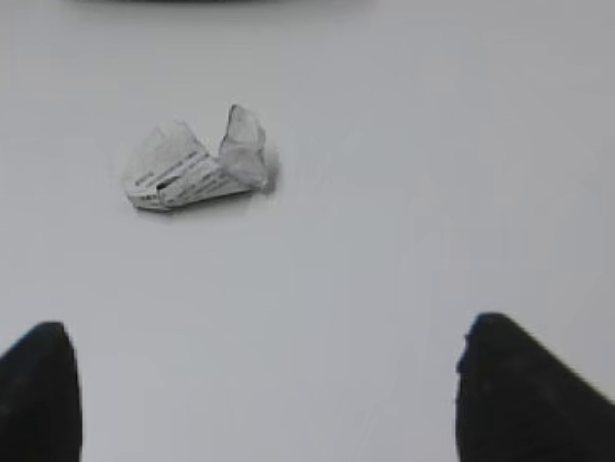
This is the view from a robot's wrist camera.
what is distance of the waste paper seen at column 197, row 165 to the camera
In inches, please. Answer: 16 in
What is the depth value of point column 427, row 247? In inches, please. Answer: 16 in
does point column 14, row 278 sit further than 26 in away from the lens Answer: nope
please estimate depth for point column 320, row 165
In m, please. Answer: 0.44 m
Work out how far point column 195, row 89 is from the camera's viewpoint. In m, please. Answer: 0.47 m
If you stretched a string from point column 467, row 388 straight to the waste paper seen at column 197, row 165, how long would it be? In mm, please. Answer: 315 mm
